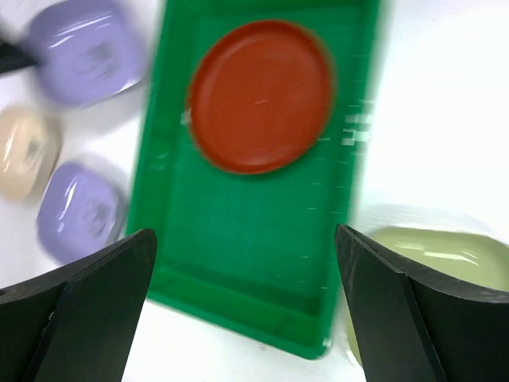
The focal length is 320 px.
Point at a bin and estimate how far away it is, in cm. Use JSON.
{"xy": [246, 262], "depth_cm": 36.0}
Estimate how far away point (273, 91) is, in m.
0.351
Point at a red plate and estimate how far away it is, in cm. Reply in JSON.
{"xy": [260, 95], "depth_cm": 35.6}
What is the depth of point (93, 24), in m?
0.423
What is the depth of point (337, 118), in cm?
32.8
